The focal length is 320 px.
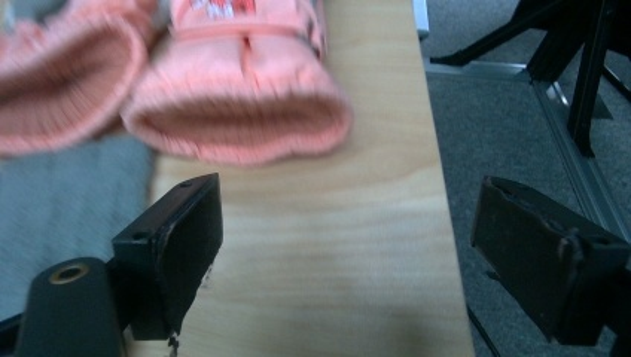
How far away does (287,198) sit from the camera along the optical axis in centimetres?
15.4

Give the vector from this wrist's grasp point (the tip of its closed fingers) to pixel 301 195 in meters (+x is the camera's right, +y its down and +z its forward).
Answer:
(-0.015, 0.000, 0.043)

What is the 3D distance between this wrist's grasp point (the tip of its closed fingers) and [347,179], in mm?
49

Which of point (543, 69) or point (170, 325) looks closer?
point (170, 325)

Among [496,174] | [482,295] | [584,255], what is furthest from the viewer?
[496,174]

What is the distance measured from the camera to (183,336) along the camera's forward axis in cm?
12.0

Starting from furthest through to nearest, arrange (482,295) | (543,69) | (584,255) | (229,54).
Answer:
(543,69) > (482,295) > (229,54) > (584,255)

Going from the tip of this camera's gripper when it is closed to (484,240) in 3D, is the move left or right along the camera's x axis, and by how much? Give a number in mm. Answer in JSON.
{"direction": "right", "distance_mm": 38}

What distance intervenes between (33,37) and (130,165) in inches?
3.01

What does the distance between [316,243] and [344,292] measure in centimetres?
2.4

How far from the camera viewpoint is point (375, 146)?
0.563ft

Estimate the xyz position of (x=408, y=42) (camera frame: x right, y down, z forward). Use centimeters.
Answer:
(6.7, -9.7, 22.7)

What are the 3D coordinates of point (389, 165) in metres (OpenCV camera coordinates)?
(0.038, -0.007, 0.165)

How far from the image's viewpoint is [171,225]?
2.69 inches

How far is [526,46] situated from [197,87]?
1.502 m

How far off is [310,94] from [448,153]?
909 mm

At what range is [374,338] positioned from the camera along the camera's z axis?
120 millimetres

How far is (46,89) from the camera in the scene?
0.155 metres

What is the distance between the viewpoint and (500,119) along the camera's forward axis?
1.033 metres

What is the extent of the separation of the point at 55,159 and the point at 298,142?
4.65 inches

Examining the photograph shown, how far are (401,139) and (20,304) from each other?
0.173m

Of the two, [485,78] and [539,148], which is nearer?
[539,148]

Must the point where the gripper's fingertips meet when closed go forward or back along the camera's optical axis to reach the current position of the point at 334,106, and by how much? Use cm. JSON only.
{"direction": "forward", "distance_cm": 2.7}

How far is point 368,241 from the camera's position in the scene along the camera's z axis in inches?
5.57

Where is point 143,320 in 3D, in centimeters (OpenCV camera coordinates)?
(-3.5, 2.9, 6.6)

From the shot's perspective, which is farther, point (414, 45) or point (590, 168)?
point (590, 168)

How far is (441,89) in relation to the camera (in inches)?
43.69
